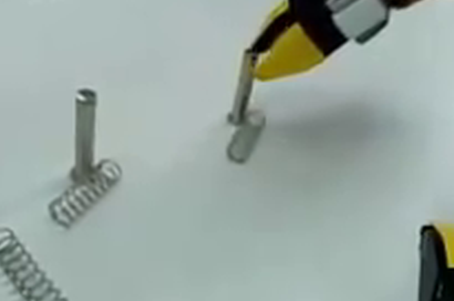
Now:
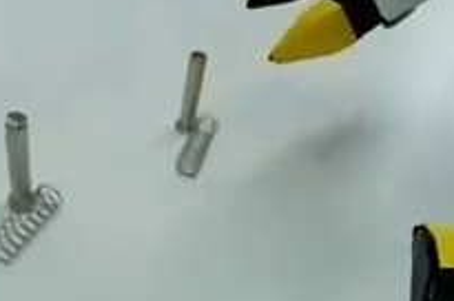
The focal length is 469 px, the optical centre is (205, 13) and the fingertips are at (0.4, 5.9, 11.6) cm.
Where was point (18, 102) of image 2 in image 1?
[86, 82]
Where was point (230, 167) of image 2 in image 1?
[275, 157]
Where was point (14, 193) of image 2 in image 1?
[77, 166]
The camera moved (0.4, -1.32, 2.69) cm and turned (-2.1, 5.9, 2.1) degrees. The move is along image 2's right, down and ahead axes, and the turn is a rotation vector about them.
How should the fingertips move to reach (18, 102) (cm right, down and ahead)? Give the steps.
Match in image 1: (86, 82)
Lens distortion: too large to triangulate
Estimated depth ≈ 32.0 cm
Right of the camera ≈ -13.6 cm
Down from the camera ≈ 6.5 cm
From the fingertips = (right, down, depth) − fingertips = (-13.6, 6.5, 32.0) − (0.4, 5.9, 11.6) = (-14.0, 0.6, 20.4) cm
Between the fingers? no
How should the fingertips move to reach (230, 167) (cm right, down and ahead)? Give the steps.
Match in image 1: (275, 157)
Lens distortion: small
With the camera's turn undone = (275, 157) rotated by (2.1, -5.9, -2.1) degrees = (231, 135)
Disparity in y = 135 − 167 = -32 px
Pixels from centre = 135 − 13 = 122 px
Depth = (focal length × move down − pixels from centre × move ahead) / disparity = (469 × (-1.32) − 122 × 2.69) / (-32) = (-619.08 − 328.18) / (-32) = -947.26 / (-32) = 29.6 cm
Right of the camera ≈ 1.6 cm
Down from the camera ≈ 10.1 cm
From the fingertips = (right, down, depth) − fingertips = (1.6, 10.1, 29.6) − (0.4, 5.9, 11.6) = (1.2, 4.2, 18.0) cm
Between the fingers? no
